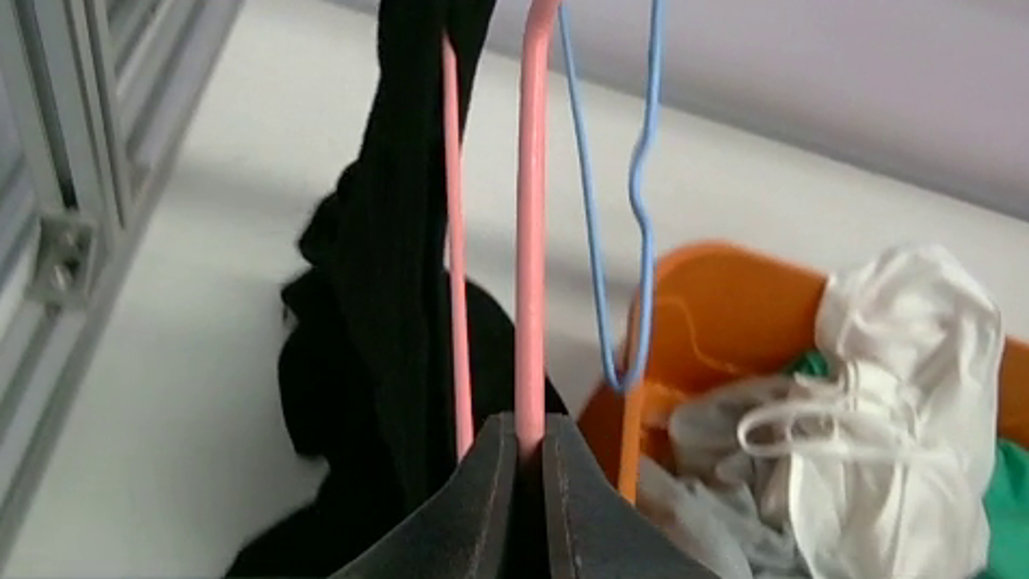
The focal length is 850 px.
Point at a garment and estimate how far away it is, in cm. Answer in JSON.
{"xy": [342, 405], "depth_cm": 53.1}
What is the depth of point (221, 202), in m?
0.620
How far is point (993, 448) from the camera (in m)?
0.535
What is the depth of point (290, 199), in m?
0.640
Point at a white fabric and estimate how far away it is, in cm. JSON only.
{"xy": [854, 469], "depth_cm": 46.8}
